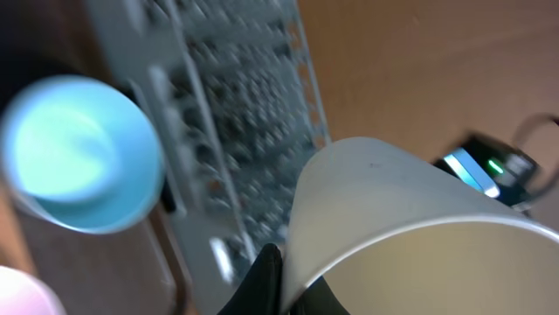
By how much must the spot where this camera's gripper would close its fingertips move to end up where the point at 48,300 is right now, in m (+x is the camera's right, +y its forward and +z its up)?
(-0.145, 0.081, -0.055)

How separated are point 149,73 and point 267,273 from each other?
269 millimetres

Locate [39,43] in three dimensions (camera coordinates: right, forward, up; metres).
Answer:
(-0.205, 0.238, 0.097)

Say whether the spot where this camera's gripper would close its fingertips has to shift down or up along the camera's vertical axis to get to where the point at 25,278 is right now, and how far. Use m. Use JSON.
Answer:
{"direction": "down", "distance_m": 0.038}

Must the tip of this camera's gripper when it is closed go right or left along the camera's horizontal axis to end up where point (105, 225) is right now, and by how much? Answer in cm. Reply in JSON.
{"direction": "left", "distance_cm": 13.9}

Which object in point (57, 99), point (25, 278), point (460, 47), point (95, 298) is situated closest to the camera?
point (25, 278)

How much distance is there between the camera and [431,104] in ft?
2.626

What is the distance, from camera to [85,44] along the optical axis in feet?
0.893

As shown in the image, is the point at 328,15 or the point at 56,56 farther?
the point at 328,15

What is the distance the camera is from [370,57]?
810 mm

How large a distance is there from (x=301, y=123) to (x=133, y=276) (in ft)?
1.646

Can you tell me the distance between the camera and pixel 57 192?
23.2 cm

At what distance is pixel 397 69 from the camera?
0.799 m

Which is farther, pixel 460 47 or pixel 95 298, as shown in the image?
pixel 460 47

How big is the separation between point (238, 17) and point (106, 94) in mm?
320

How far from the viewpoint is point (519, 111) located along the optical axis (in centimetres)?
74.5

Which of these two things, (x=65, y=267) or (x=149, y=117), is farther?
(x=149, y=117)

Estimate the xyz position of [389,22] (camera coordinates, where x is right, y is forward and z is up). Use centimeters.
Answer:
(29.6, 77.1, 37.1)

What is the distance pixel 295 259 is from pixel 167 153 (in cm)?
26.1

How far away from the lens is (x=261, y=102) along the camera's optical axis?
54.2 centimetres

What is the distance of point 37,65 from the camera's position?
23.4 cm

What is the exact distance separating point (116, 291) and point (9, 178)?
0.133 metres

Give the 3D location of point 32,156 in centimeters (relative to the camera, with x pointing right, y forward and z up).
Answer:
(-19.3, 21.8, 0.1)

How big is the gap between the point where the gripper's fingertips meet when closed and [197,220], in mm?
238

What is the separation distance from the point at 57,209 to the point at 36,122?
0.228ft

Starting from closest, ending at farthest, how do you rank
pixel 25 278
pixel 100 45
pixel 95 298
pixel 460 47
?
pixel 25 278 < pixel 95 298 < pixel 100 45 < pixel 460 47

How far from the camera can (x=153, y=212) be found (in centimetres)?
31.0
